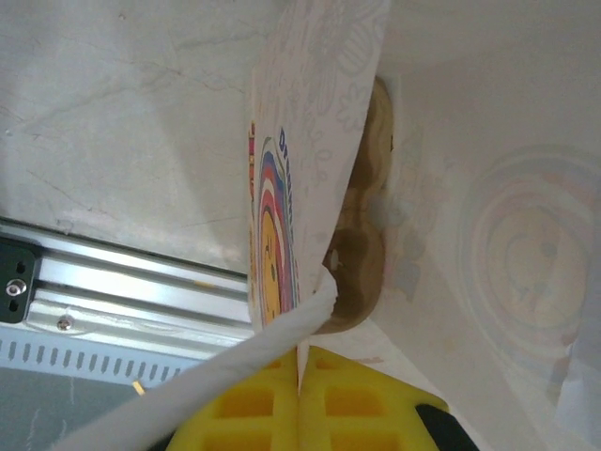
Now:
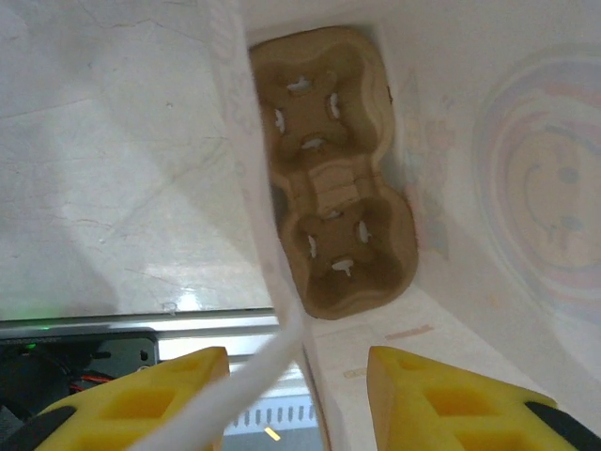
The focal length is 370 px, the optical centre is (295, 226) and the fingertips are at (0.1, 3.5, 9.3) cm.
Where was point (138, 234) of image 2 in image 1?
[52, 138]
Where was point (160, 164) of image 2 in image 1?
[95, 73]
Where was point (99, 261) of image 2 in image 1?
[1, 154]
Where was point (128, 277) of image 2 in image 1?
[27, 180]
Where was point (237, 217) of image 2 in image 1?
[162, 154]
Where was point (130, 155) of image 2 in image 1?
[64, 53]
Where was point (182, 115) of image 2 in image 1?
[133, 31]
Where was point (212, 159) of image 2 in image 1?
[152, 86]
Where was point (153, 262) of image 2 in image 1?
[60, 172]
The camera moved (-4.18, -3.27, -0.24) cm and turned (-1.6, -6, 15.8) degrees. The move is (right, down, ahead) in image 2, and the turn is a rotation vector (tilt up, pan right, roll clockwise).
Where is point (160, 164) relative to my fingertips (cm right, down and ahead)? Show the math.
Same point in image 1: (95, 73)
Lens distortion: small
Corrected for the turn = (95, 73) rotated by (1.6, 6, -15.8) degrees = (107, 122)
Disparity in x = 107 - 160 = -53 px
Pixels from centre = 107 - 295 = -188 px
Depth = (focal length · move right - pixels from centre · move ahead) / disparity = (370 · (-4.18) - (-188) · (-0.24)) / (-53) = (-1546.6 - 45.12) / (-53) = -1591.72 / (-53) = 30.0 cm
Right of the camera = (x - centre x) · depth / focal length = (160 - 295) · 30.0 / 370 = -10.9 cm
Down from the camera = (y - centre y) · depth / focal length = (164 - 226) · 30.0 / 370 = -5.0 cm
Offset = (right, down, depth) - fingertips = (-10.9, -5.0, 30.0) - (0.1, 3.5, 9.3) = (-11.0, -8.5, 20.7) cm
If I closed now, would that point be between the fingertips? no
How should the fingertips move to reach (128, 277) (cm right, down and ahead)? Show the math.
Same point in image 1: (27, 180)
Lens distortion: small
Corrected for the turn = (27, 180) rotated by (1.6, 6, -15.8) degrees = (78, 238)
Disparity in x = 78 - 128 = -50 px
Pixels from centre = 78 - 295 = -217 px
Depth = (focal length · move right - pixels from centre · move ahead) / disparity = (370 · (-4.18) - (-217) · (-0.24)) / (-50) = (-1546.6 - 52.08) / (-50) = -1598.68 / (-50) = 32.0 cm
Right of the camera ≈ -14.6 cm
Down from the camera ≈ 4.4 cm
Offset = (right, down, depth) - fingertips = (-14.6, 4.4, 32.0) - (0.1, 3.5, 9.3) = (-14.7, 0.9, 22.7) cm
If I closed now, would that point be between the fingertips? no
